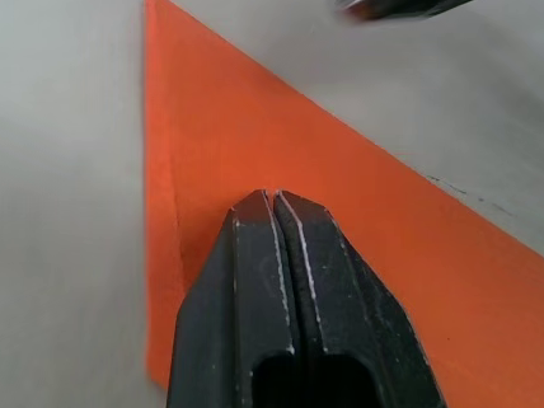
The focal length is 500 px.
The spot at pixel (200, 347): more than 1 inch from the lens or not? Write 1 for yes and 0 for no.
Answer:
1
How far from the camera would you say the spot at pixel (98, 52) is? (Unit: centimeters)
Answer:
~11.6 centimeters
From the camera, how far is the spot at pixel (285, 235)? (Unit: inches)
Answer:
~3.0 inches
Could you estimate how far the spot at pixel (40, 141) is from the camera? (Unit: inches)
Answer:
~4.0 inches
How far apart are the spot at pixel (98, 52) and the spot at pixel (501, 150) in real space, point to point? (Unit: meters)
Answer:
~0.103 meters
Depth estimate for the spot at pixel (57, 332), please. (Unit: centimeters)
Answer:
~8.5 centimeters
